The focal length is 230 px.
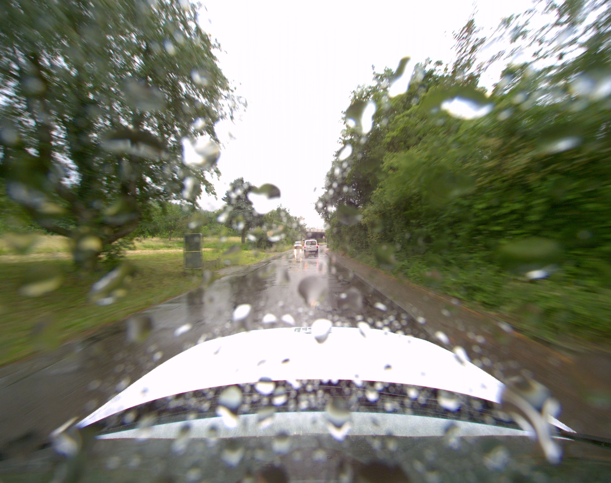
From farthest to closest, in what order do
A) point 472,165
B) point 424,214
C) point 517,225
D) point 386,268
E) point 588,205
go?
1. point 386,268
2. point 424,214
3. point 472,165
4. point 517,225
5. point 588,205

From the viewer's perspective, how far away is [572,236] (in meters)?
3.56

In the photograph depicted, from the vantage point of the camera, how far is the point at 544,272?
3.84 metres

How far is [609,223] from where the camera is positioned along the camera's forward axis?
337 cm

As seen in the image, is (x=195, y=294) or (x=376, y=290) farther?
(x=195, y=294)

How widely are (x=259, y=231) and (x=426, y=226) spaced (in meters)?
32.4

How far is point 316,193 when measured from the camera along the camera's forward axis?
23.4 m

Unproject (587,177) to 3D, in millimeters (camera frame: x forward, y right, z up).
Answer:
(3439, 4172, 925)

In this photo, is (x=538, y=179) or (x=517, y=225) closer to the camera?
(x=538, y=179)

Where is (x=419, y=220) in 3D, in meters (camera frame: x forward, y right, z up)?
(7.97, 3.83, 0.68)

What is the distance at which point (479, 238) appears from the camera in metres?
5.02

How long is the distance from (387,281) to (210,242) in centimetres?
3719

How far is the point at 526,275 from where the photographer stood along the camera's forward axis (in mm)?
4114

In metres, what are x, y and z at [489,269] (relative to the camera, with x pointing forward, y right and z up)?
(4.89, 3.83, -0.63)

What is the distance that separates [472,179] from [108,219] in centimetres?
1131

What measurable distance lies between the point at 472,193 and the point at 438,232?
6.42ft

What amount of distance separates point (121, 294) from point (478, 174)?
32.3 ft

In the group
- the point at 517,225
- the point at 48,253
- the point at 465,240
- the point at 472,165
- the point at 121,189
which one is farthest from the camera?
the point at 48,253

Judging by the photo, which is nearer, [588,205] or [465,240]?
[588,205]

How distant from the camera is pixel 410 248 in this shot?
28.8ft

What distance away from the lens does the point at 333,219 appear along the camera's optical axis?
84.7 feet

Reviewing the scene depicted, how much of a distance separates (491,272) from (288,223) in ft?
243

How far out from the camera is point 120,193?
32.9ft
